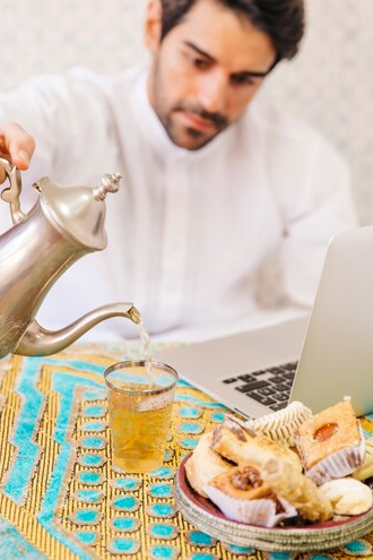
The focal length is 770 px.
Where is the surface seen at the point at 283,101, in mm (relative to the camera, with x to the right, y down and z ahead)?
(273, -505, 2179)

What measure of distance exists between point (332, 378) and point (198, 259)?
98cm

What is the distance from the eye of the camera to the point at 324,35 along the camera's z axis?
6.88 ft

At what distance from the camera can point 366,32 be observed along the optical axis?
2.05 meters

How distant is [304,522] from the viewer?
674mm

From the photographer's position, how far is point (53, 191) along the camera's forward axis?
779 mm

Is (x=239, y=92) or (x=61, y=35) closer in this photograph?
(x=239, y=92)

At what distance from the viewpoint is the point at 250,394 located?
3.38 feet

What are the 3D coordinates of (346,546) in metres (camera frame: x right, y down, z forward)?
(0.14, 0.24, 0.70)

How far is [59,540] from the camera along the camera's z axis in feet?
2.29

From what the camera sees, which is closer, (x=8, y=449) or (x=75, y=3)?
(x=8, y=449)

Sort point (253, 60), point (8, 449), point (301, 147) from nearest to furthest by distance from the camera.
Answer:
point (8, 449) < point (253, 60) < point (301, 147)

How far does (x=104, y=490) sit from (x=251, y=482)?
200 millimetres

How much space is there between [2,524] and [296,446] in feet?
0.94

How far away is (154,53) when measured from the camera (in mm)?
1783

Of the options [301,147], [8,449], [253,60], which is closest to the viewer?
[8,449]

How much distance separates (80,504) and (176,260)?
1.13 meters

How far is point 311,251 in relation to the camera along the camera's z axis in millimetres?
1946

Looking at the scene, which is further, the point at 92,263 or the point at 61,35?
the point at 61,35

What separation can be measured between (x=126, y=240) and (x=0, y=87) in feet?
2.14

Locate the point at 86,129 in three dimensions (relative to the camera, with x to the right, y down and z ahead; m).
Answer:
(-0.22, -0.34, 1.73)

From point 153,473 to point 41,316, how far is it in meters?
1.02

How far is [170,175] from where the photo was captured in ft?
6.02
